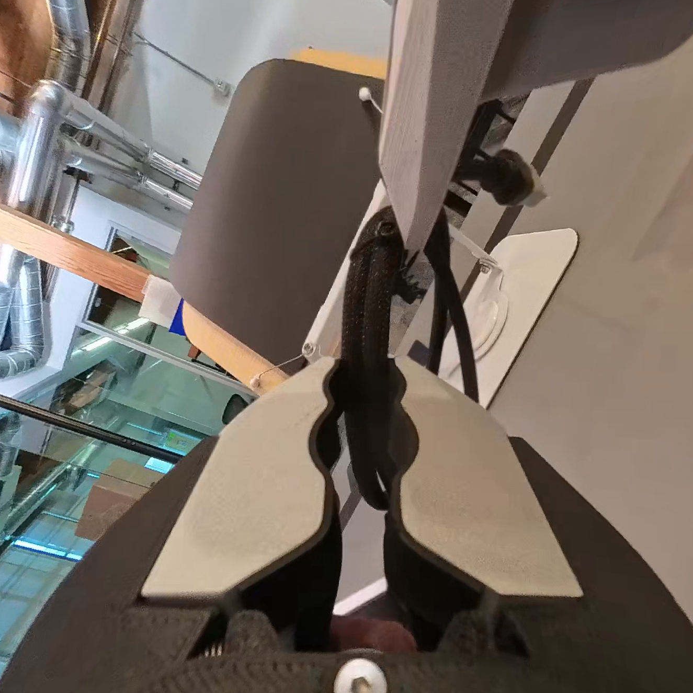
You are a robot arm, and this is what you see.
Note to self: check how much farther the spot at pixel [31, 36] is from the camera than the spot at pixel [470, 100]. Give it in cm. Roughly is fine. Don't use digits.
Three hundred forty-four centimetres
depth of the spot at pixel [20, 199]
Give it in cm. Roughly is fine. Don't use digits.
Two hundred seventy-nine centimetres
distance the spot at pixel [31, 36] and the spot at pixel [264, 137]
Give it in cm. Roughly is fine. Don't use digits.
Four hundred twenty-four centimetres
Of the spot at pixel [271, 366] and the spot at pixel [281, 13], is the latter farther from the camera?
Yes
